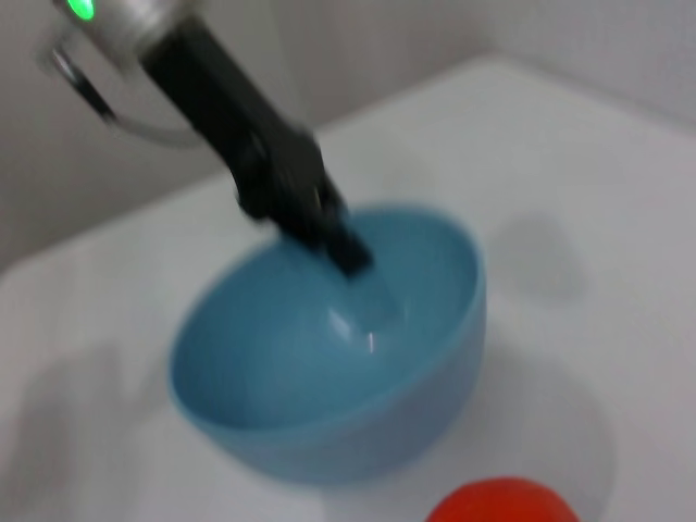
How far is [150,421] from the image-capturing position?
0.474 metres

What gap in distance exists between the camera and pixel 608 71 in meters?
0.598

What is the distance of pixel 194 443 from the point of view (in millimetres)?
445

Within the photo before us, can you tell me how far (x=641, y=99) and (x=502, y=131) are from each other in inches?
4.88

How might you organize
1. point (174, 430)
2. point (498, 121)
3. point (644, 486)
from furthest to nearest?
point (498, 121) → point (174, 430) → point (644, 486)

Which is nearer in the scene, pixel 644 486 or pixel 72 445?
pixel 644 486

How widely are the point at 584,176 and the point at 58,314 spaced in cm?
48.3

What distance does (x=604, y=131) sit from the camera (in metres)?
0.587

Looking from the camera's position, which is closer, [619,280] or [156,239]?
[619,280]

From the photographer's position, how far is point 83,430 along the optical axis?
1.596ft

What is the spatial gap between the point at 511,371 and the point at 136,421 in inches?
10.54

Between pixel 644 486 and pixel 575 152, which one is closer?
pixel 644 486

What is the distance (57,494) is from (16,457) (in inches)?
2.43

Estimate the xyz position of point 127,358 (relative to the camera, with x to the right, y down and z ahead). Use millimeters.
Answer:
(-185, 78, 538)

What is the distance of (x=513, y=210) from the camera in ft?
1.772

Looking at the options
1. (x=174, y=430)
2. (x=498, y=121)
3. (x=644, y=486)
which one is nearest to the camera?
(x=644, y=486)

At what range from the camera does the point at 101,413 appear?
0.495m

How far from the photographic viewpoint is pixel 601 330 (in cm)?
41.7

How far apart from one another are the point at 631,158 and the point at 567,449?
0.939 feet

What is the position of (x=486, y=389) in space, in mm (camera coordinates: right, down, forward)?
(81, 79, 408)

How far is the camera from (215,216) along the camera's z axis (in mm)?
676

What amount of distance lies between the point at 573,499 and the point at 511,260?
198 millimetres

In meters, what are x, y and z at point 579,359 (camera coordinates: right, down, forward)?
(0.137, 0.059, 0.406)
